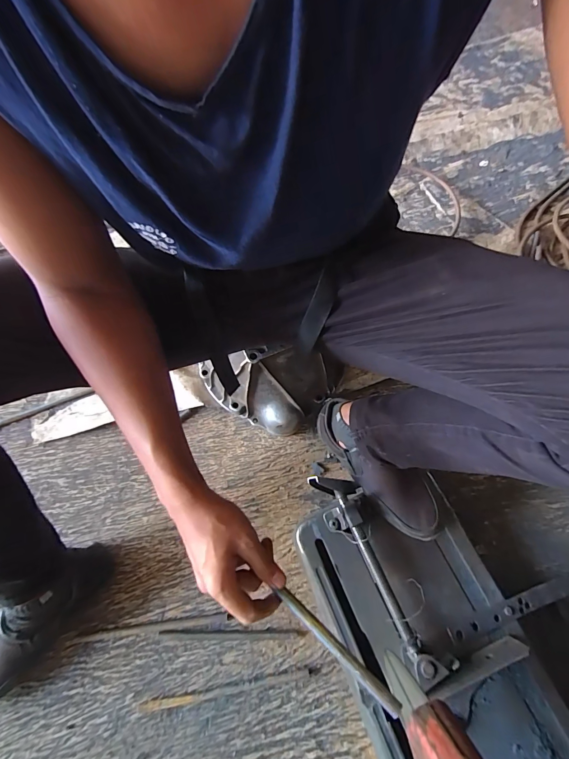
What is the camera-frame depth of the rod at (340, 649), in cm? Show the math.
Edges: (281, 588), (401, 716)
Physical span across the view ≈ 15.7 cm
Span in the image = √((401 - 281)² + (716 - 588)²) = 175 px
Focal length ≈ 340 px
Distance = focal length × physical span / span in the image = 340 × 15.7 / 175 = 30.5 cm
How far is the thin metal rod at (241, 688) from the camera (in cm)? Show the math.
Edges: (138, 709), (320, 670)
Physical span across the view ≈ 28.2 cm
Span in the image = √((320 - 138)² + (709 - 670)²) = 186 px
Distance = focal length × physical span / span in the image = 340 × 28.2 / 186 = 51.5 cm
